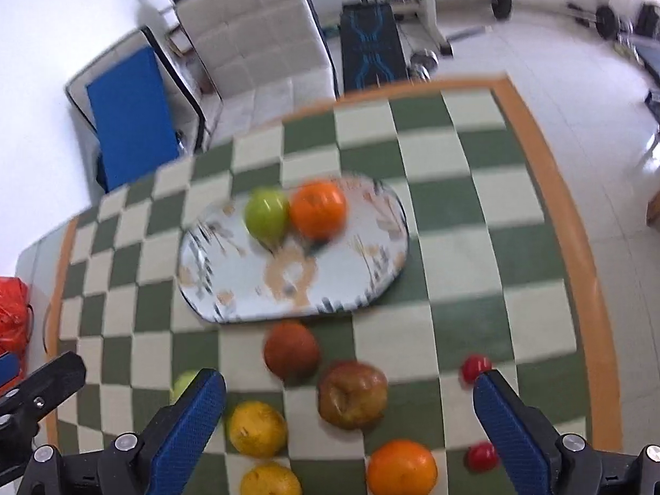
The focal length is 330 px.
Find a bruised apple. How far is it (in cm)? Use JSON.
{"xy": [351, 389], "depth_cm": 27.4}
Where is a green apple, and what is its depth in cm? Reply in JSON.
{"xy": [265, 215], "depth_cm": 34.6}
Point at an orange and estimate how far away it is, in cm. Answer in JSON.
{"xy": [402, 470], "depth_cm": 24.9}
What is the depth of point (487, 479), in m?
0.266
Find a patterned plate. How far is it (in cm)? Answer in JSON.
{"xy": [229, 278], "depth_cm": 38.3}
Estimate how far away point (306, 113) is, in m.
0.457
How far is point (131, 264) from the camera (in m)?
0.441
